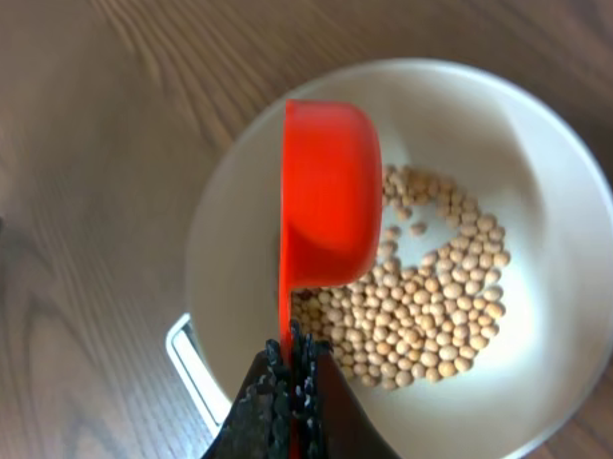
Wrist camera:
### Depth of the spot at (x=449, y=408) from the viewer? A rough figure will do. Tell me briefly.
Estimated at 19 cm.

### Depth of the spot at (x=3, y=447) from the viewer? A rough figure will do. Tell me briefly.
Estimated at 34 cm.

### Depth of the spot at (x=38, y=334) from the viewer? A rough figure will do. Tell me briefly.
Estimated at 36 cm.

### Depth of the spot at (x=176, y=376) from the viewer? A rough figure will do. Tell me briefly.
Estimated at 30 cm.

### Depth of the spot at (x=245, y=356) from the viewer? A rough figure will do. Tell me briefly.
Estimated at 20 cm.

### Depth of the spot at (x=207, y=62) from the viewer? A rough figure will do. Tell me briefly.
Estimated at 37 cm.

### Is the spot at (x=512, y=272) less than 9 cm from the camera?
nope

